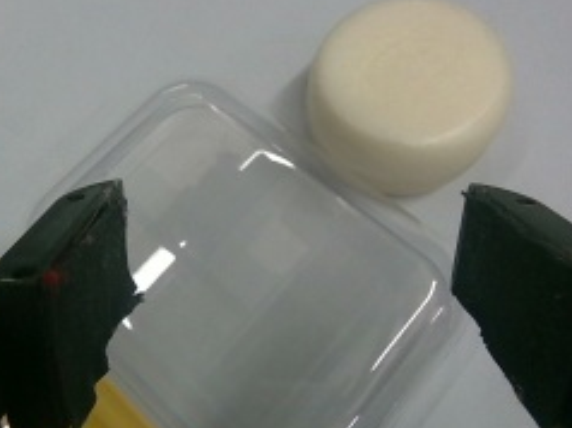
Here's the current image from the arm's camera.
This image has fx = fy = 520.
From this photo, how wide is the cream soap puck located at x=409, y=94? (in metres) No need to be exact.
0.06
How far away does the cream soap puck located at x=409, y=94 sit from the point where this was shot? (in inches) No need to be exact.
6
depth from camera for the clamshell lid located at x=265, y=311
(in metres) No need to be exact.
0.18
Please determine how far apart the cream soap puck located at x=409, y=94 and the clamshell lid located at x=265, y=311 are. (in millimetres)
85
